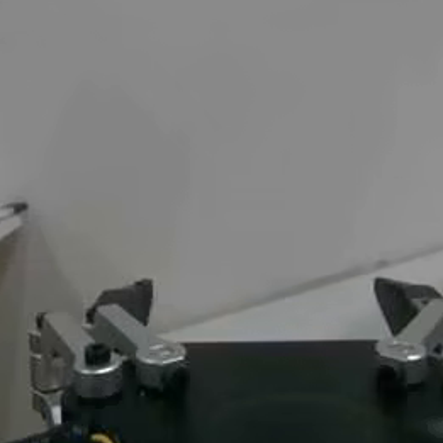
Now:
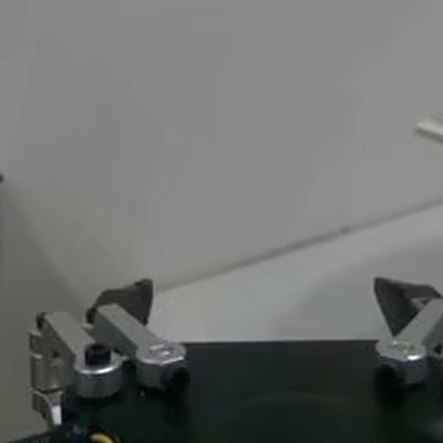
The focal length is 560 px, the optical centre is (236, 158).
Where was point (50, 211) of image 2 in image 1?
[74, 240]
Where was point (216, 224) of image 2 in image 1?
[244, 256]
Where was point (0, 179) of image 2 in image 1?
[25, 207]
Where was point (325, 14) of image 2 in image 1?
[357, 39]
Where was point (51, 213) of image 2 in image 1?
[75, 242]
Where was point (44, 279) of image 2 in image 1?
[67, 310]
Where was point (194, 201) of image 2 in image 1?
[221, 231]
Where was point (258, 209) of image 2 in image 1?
[288, 240]
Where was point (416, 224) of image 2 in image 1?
out of view
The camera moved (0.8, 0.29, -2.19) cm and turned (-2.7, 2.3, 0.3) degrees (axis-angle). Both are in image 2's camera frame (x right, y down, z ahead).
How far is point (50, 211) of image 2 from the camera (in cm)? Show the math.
In image 1: (74, 240)
Lens distortion: small
Corrected for the turn = (74, 240) rotated by (2.7, -2.3, -0.3) degrees = (51, 215)
Shift in y = 215 - 211 = 4 px, too small to triangulate
Estimated depth ≈ 73.5 cm
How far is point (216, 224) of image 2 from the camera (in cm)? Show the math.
In image 1: (244, 256)
Lens distortion: small
Corrected for the turn = (244, 256) rotated by (2.7, -2.3, -0.3) degrees = (222, 229)
Shift in x = 222 - 216 = 6 px, too small to triangulate
Estimated depth ≈ 73.3 cm
